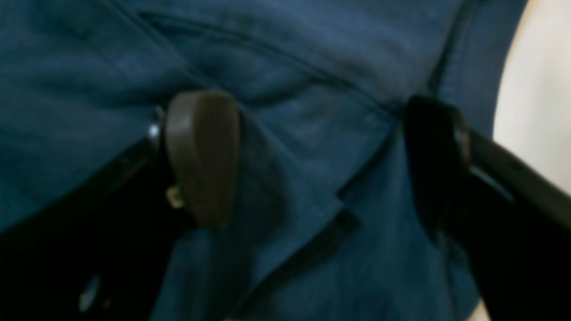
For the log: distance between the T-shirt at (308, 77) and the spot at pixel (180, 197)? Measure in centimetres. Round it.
5 cm.
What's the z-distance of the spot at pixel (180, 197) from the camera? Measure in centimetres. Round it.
8 cm.
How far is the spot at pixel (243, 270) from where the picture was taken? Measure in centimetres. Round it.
11 cm.
